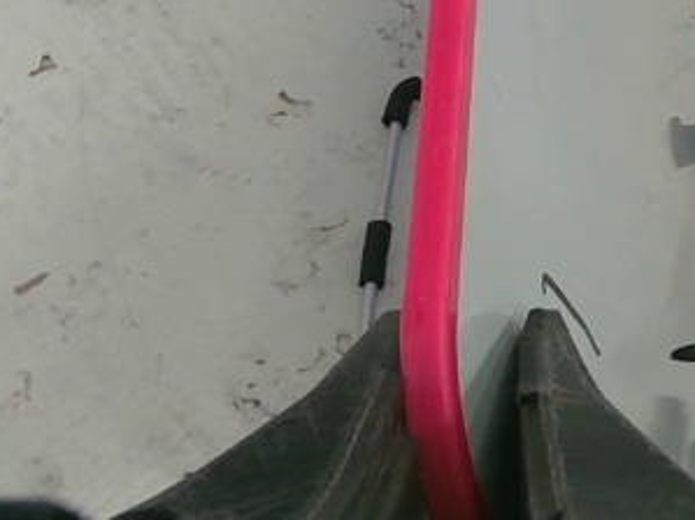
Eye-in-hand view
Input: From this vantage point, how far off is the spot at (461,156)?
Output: 12.9 centimetres
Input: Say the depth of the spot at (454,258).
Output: 12.2 centimetres
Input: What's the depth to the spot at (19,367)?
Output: 36.0 centimetres
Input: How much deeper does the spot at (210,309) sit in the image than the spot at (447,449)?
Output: 26.8 centimetres
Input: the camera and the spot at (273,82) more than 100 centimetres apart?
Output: No
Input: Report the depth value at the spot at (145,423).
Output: 36.0 centimetres
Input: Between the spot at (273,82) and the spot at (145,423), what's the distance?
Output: 15.2 centimetres
